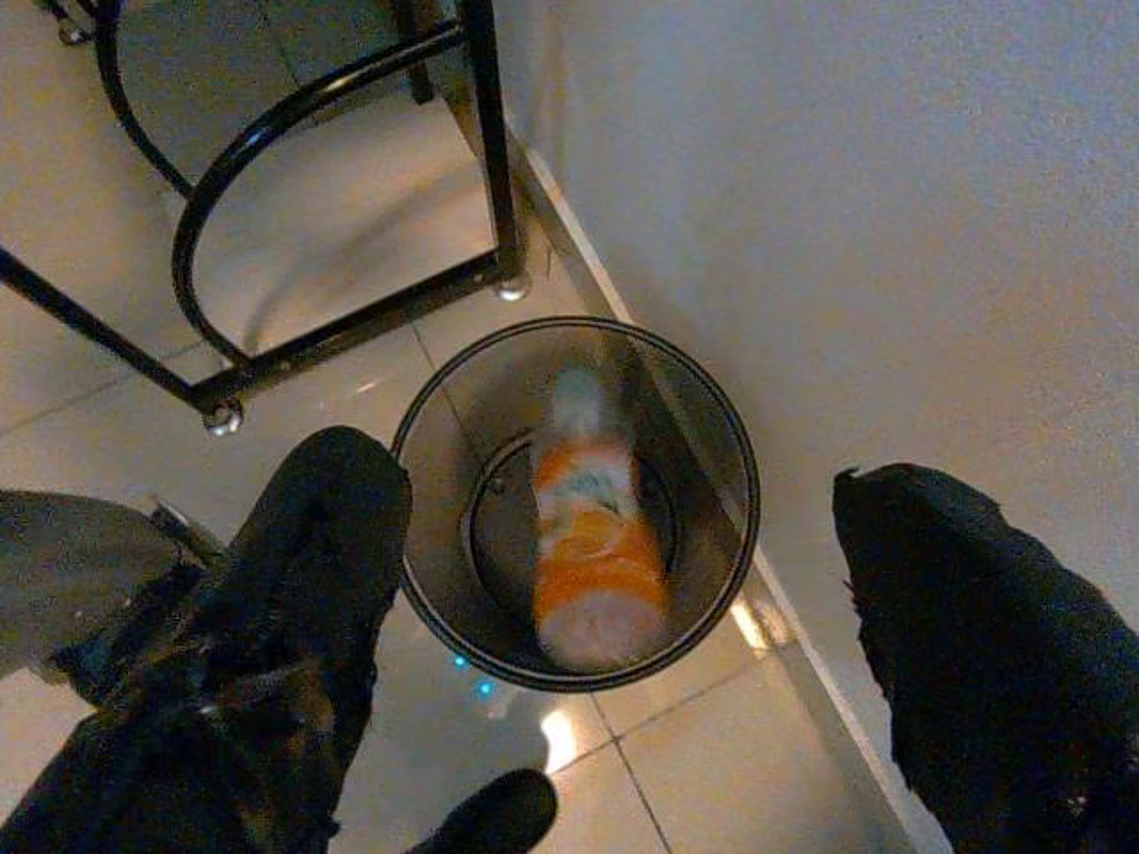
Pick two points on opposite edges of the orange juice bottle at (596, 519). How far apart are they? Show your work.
Actual span: about 7.9 cm
Edges: (540, 521), (645, 519)
Apparent span = sqrt((645 - 540)^2 + (521 - 519)^2) = 105 px
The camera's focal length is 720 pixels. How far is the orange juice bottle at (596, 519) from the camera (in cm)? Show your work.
Depth = focal length * actual span / apparent span = 720 * 7.9 / 105 = 54.2 cm
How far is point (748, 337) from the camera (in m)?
0.48
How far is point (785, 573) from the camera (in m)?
0.64
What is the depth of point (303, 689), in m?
0.07
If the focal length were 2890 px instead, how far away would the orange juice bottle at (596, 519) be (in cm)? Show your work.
Depth = focal length * actual span / apparent span = 2890 * 7.9 / 105 = 217.4 cm
